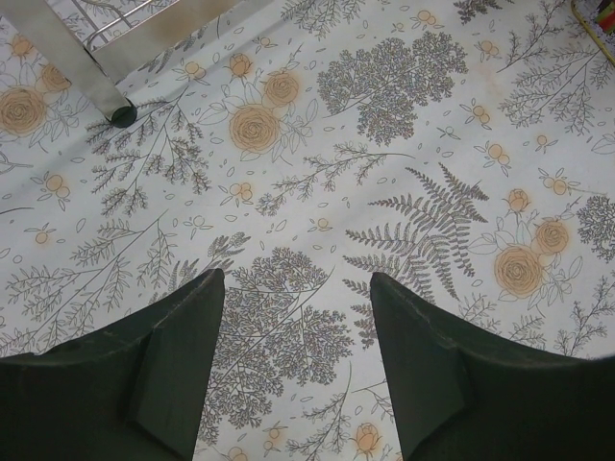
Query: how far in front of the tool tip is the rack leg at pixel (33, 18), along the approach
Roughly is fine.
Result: about 0.12 metres
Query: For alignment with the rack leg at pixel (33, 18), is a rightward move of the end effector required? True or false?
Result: false
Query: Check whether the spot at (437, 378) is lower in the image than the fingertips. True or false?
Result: true
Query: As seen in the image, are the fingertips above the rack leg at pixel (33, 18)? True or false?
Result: false
